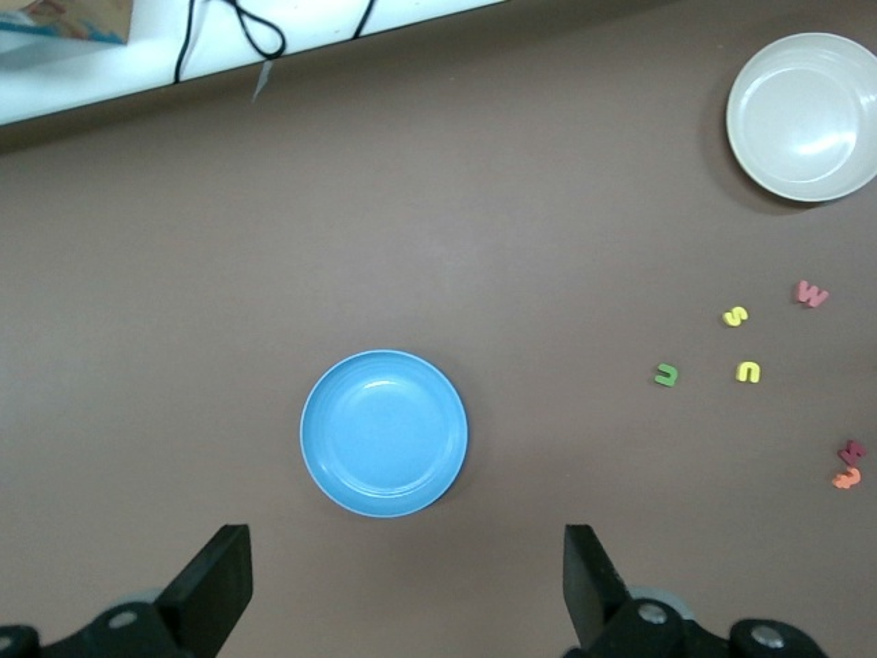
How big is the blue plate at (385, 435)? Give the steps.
Real size: about 19.8 cm
Opposite edges: (383, 350), (383, 517)
Size in the image = 517 - 350 = 167 px
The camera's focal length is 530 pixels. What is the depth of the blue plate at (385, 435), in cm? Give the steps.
Distance = focal length * real size / size in the image = 530 * 19.8 / 167 = 62.8 cm
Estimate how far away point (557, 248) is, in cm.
64.4
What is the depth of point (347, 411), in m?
0.641
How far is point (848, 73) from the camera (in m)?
0.629
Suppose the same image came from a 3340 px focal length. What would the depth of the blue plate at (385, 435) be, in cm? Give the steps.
Distance = focal length * real size / size in the image = 3340 * 19.8 / 167 = 396.0 cm
